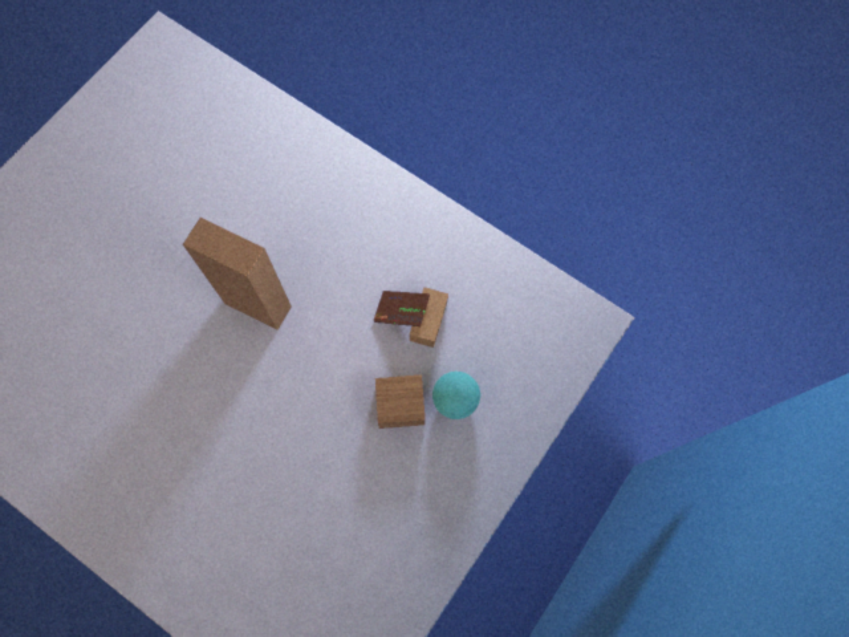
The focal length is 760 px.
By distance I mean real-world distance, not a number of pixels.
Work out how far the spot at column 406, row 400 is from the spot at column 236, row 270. approx. 0.295 meters
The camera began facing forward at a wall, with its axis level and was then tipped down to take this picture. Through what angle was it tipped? approx. 72°
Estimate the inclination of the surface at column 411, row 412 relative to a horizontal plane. approx. 0°
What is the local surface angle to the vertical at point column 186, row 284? approx. 90°
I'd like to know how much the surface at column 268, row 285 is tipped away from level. approx. 90°
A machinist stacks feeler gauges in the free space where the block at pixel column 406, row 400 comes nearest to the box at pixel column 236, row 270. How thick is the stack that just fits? approx. 0.166 meters
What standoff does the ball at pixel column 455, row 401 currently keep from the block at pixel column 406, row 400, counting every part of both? approx. 0.013 meters
